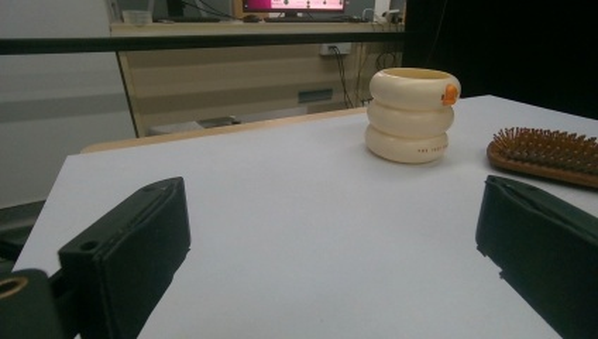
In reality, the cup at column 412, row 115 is 10.0 centimeters wide.
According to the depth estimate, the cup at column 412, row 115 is 34.1 centimeters from the camera.
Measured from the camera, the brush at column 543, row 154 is 34.4 centimeters away.
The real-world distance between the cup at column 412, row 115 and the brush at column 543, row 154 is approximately 15.7 centimeters.
